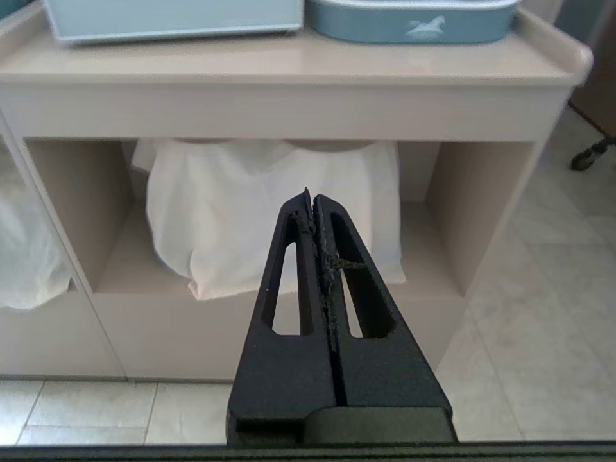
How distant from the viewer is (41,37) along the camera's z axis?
64.3 cm

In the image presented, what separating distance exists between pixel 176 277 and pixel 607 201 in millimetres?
1755

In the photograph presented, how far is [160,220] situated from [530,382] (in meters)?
1.106

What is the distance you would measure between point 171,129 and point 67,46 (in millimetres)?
210

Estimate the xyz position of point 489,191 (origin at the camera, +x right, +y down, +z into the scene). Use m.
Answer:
(0.342, -0.075, 0.820)

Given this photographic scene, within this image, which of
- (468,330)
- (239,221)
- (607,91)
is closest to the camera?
(239,221)

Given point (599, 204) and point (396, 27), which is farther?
point (599, 204)

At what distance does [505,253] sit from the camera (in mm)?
1549

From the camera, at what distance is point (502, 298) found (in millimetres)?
1424

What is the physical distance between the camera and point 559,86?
60.5 centimetres

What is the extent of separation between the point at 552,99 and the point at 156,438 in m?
1.114

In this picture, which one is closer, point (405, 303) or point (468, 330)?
point (405, 303)

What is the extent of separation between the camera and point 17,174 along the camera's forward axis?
0.832m

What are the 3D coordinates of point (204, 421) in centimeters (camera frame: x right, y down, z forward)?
(-27.4, 50.1, 108.3)

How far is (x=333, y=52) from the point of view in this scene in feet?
2.083

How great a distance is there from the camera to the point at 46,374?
42.88 inches

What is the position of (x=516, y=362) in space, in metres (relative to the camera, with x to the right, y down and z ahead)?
(0.606, 0.387, 1.269)

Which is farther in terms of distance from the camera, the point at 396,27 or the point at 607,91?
the point at 607,91

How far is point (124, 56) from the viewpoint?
597mm

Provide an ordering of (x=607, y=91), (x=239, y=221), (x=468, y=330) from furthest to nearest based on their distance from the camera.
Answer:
(x=607, y=91), (x=468, y=330), (x=239, y=221)

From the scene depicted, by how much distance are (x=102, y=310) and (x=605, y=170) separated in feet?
6.860

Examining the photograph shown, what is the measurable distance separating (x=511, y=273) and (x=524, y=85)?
3.430 feet

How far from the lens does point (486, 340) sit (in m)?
1.313
